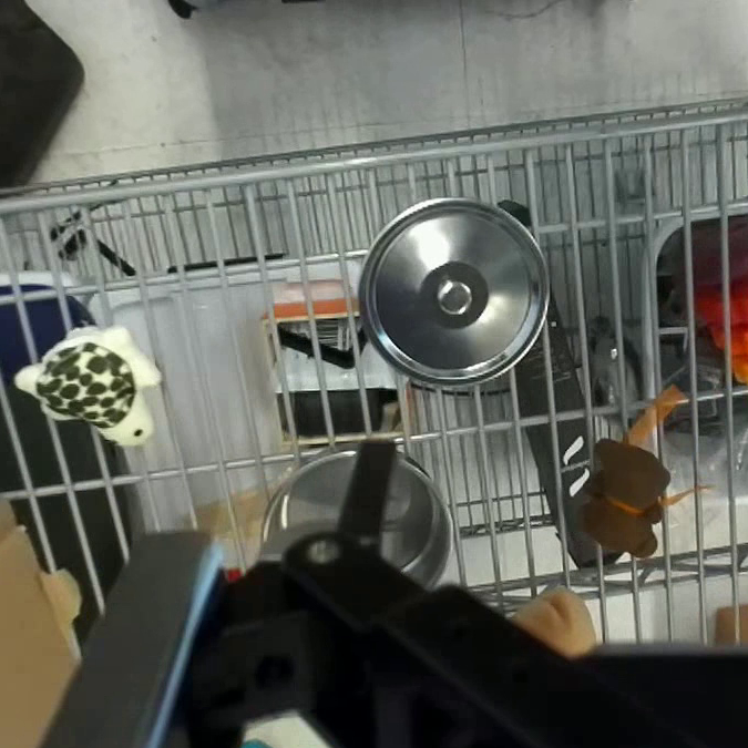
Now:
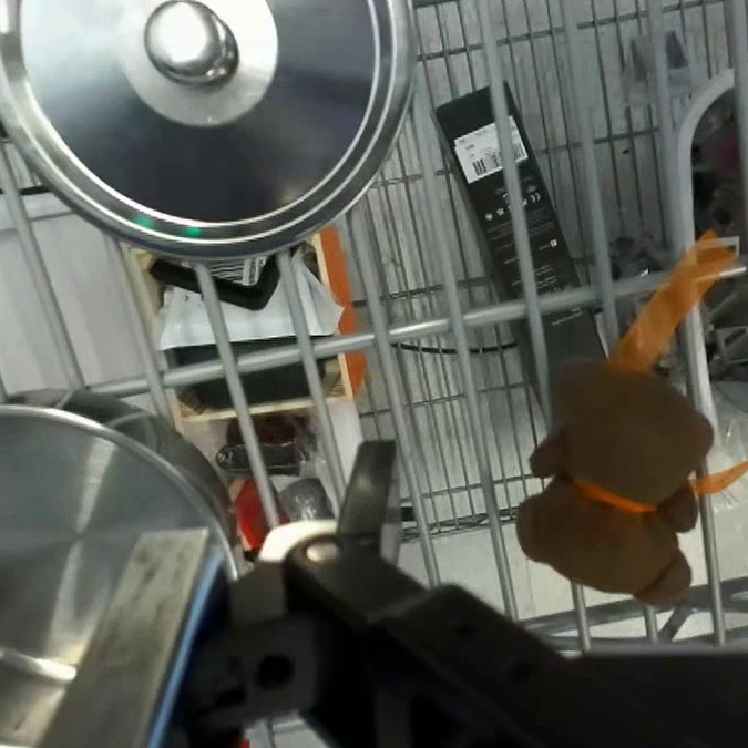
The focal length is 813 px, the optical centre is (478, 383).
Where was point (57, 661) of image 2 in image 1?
hidden
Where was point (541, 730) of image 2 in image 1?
on the gripper
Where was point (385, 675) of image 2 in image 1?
on the gripper
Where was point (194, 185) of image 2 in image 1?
[446, 358]
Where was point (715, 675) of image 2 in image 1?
on the gripper
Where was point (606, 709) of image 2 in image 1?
on the gripper
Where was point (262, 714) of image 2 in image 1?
on the gripper
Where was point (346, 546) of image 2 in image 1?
on the gripper
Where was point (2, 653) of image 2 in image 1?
hidden
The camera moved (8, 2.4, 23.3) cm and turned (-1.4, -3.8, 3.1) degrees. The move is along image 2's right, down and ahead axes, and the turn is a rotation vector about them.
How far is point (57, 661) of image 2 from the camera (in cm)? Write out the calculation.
Same point in image 1: hidden, so can't triangulate
Depth ≈ 23.1 cm
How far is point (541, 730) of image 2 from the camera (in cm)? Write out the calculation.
Same point in image 1: it moves with the camera, so can't triangulate
Depth ≈ 8.2 cm
